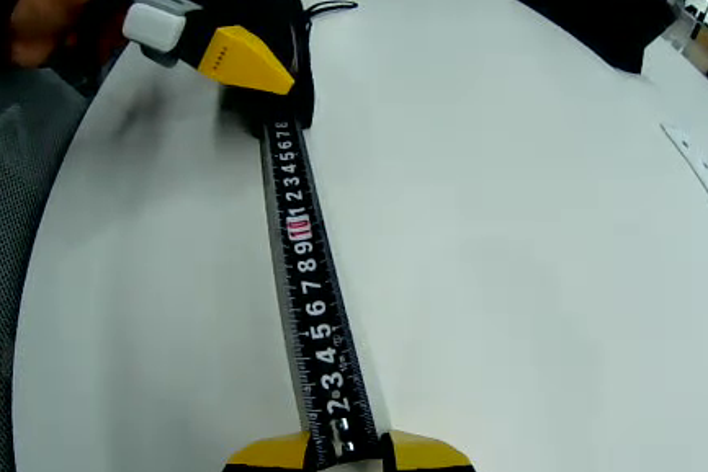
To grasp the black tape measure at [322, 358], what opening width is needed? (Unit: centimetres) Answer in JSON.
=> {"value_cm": 2.6}
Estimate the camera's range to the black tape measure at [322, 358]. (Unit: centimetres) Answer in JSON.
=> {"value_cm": 12.9}
